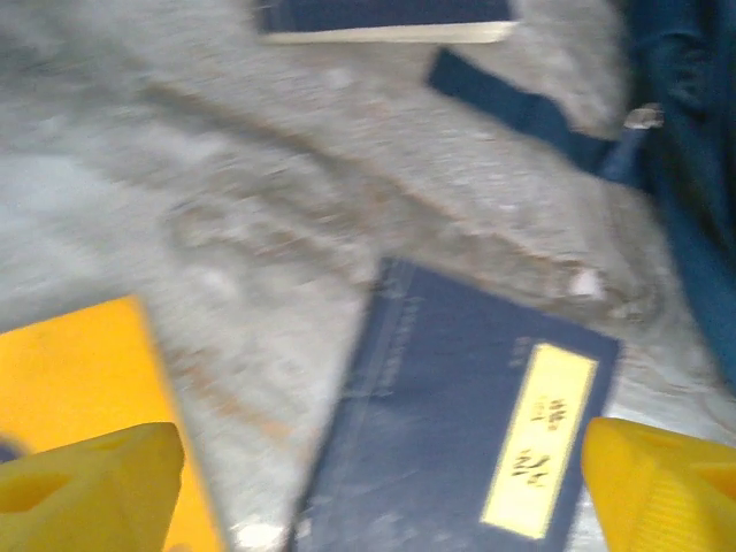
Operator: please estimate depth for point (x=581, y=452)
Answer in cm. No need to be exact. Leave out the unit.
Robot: 23
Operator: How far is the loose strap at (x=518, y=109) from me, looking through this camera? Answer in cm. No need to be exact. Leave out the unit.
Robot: 25
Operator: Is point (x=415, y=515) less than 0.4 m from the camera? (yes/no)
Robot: yes
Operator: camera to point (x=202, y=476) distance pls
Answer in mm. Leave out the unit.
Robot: 198
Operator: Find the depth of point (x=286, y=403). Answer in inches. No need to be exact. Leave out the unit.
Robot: 8
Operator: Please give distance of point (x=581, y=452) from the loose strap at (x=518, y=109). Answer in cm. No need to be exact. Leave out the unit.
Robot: 19
